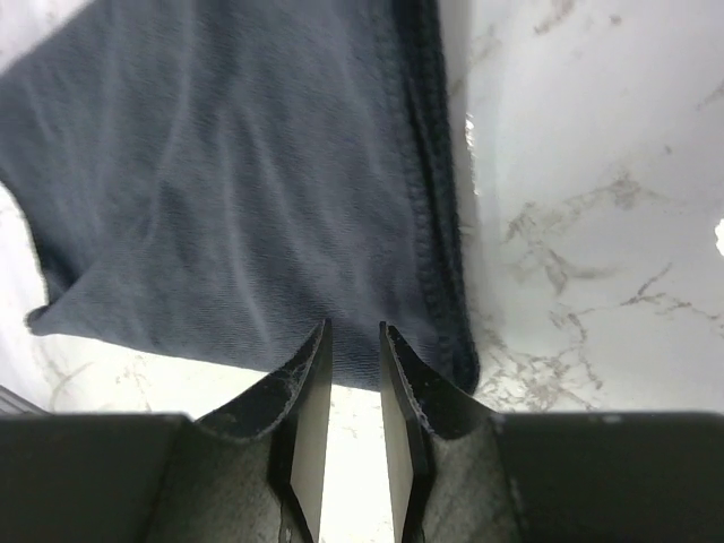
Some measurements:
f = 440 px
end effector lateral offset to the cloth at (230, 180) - 5.2 centimeters left
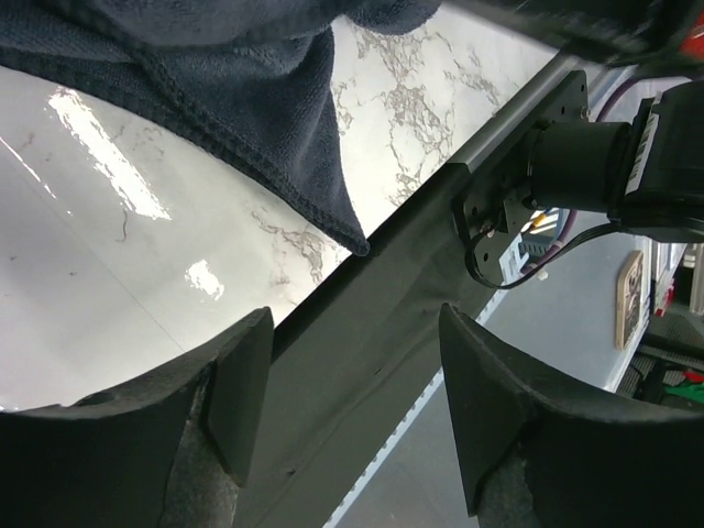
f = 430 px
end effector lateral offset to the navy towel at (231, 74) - 4.3 centimeters left
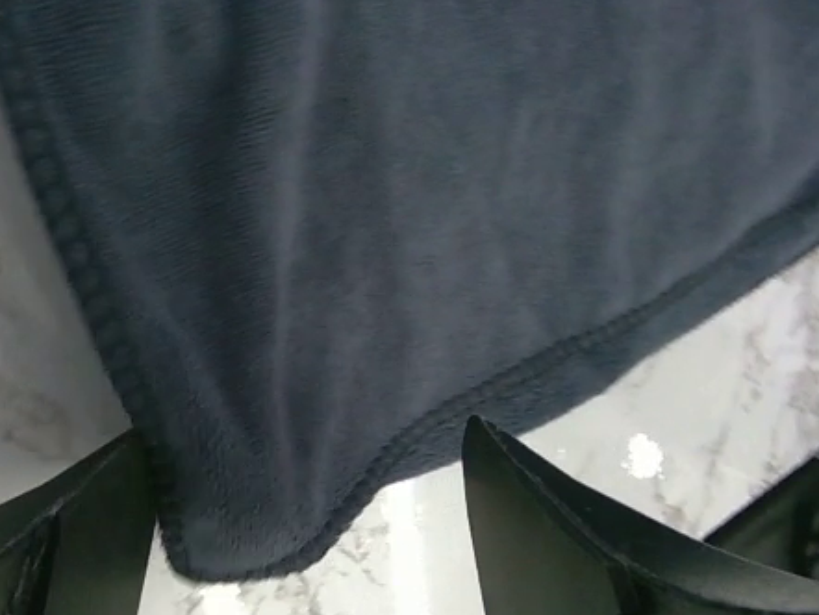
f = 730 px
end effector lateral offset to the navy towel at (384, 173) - 1.7 centimeters right
